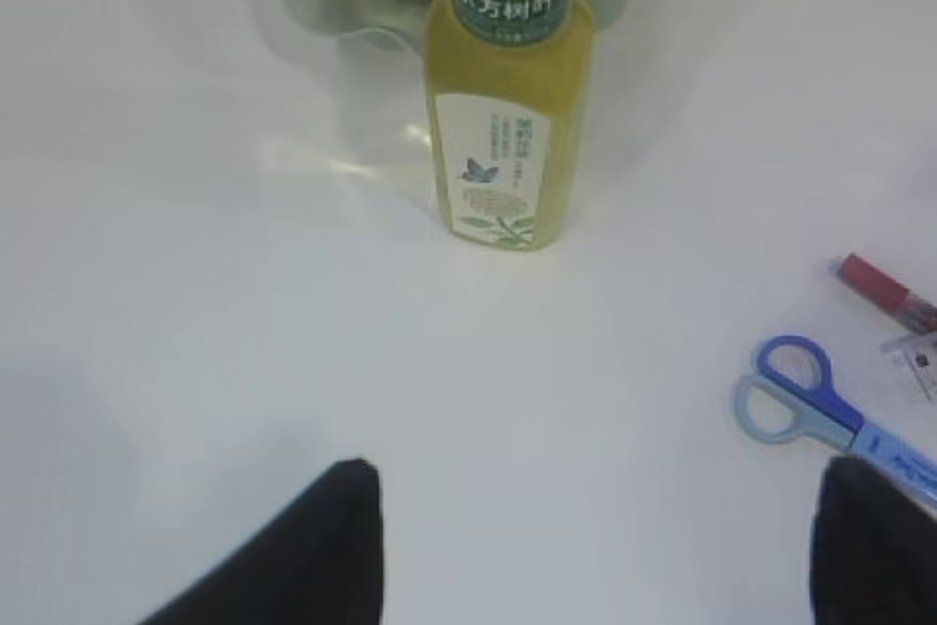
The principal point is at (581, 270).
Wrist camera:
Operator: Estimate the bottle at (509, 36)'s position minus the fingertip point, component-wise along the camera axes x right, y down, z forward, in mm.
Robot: (-27, -110, 205)
